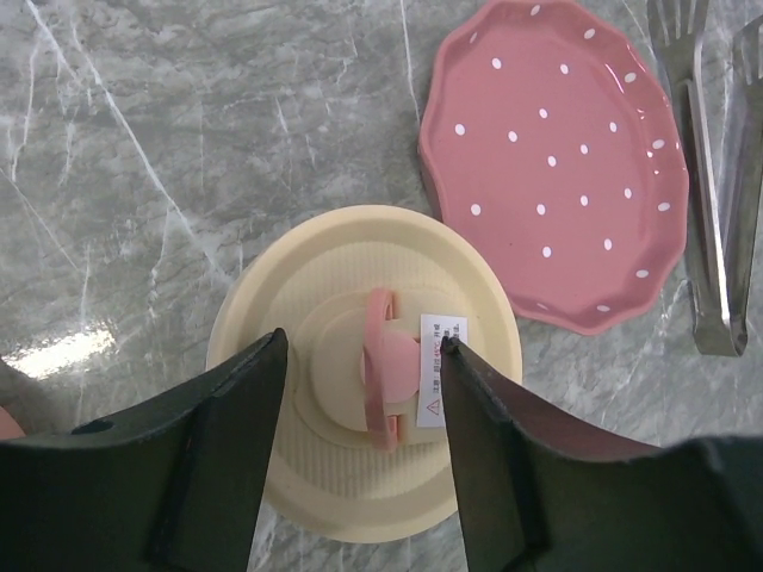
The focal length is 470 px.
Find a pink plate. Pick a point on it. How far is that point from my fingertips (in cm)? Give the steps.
Where the fingertips would meet: at (361, 344), depth ≈ 14.9 cm
Pink plate: at (552, 157), depth ≈ 27.6 cm
Forward = object depth - fingertip depth = 27.6 - 14.9 = 12.7 cm
Right of the fingertips ≈ 10.8 cm
Down from the fingertips ≈ -9.6 cm
Total distance = √(forward² + right² + down²) = √(12.7² + 10.8² + (-9.6)²) = 19.2 cm
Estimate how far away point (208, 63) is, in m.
0.211
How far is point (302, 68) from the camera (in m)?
0.229
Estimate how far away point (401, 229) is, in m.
0.170
